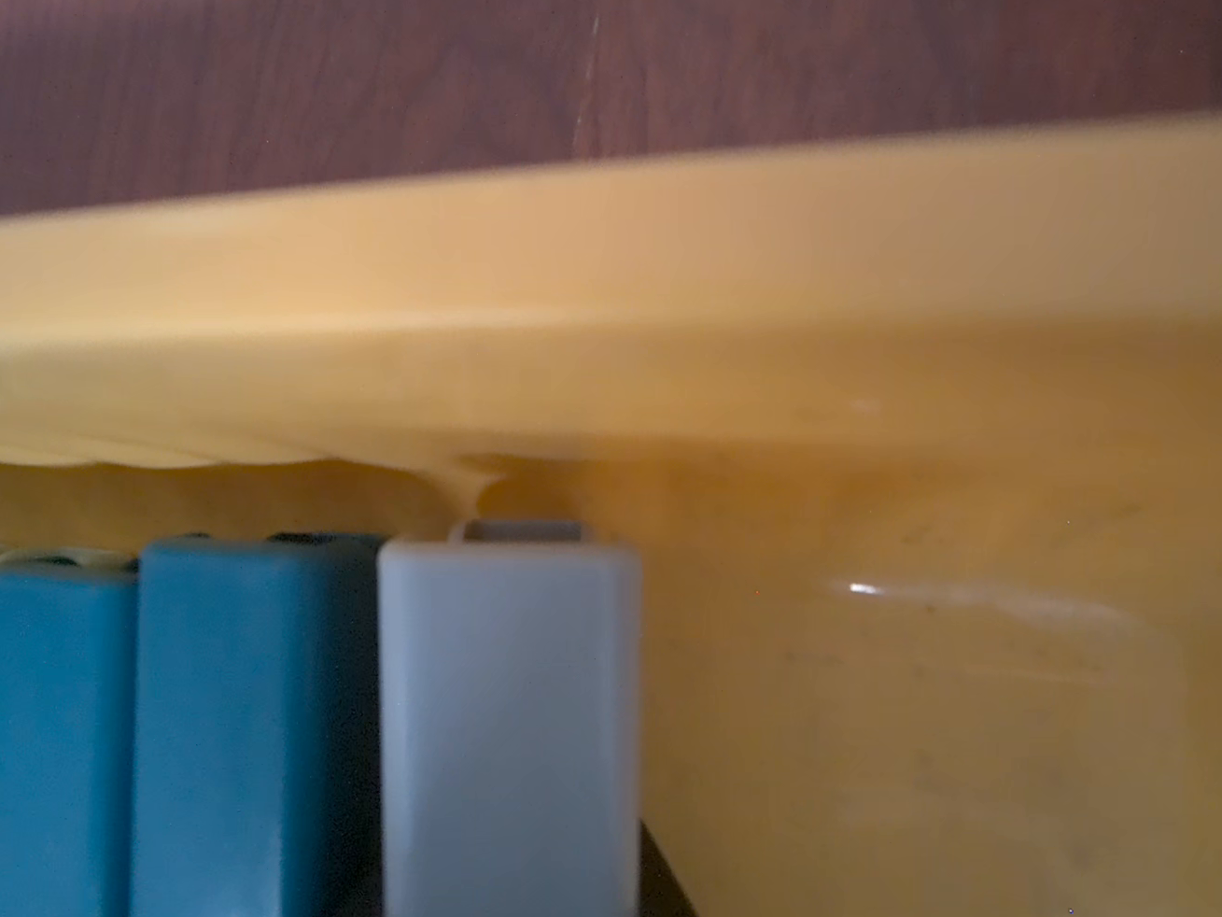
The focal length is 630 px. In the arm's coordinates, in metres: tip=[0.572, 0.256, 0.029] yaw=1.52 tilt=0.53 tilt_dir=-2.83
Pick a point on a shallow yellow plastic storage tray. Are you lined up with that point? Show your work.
Shallow yellow plastic storage tray: at (1151, 625)
Going straight down, the gripper lands at: (530, 861)
Gap right in the picture ≈ 0.083 m
Gap up in the picture ≈ 0.036 m
Picture right, in the arm's axes = (cos(yaw), sin(yaw)) = (cos(1.52), sin(1.52)) = (0.051, 0.999)
Picture up, in the arm's axes = (-sin(yaw), cos(yaw)) = (-0.999, 0.051)
Move = gap right × picture right + gap up × picture up = 0.083 × (0.051, 0.999) + 0.036 × (-0.999, 0.051) = (-0.032, 0.085) m
Target = tip + move = (0.572, 0.256) + (-0.032, 0.085) = (0.540, 0.341) m
Length of the move = √((-0.032)² + 0.085²) = 0.091 m
Lined up (within 0.02 m)? 0.091 ≥ 0.02, so no
